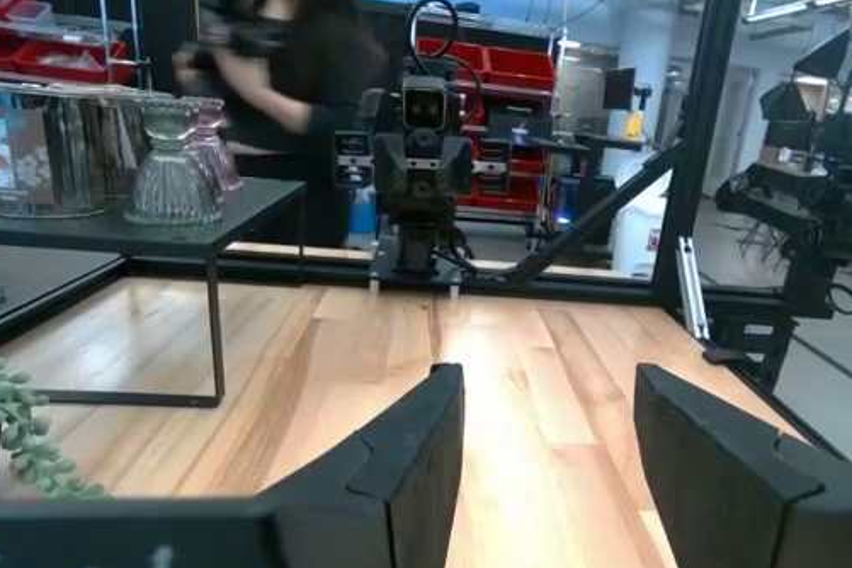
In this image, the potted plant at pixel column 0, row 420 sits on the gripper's left.
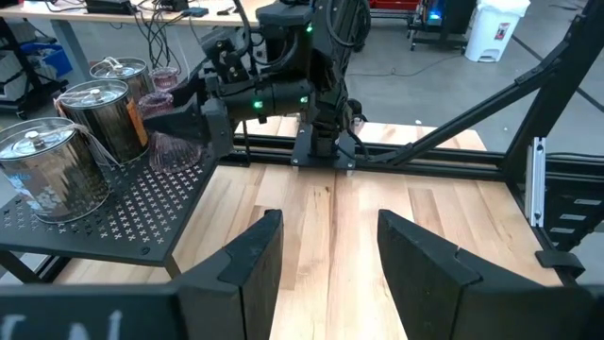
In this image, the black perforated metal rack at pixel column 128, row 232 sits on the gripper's left.
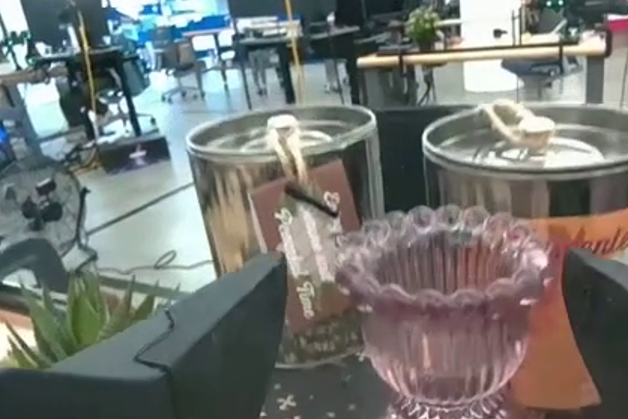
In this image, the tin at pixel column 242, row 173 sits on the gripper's left.
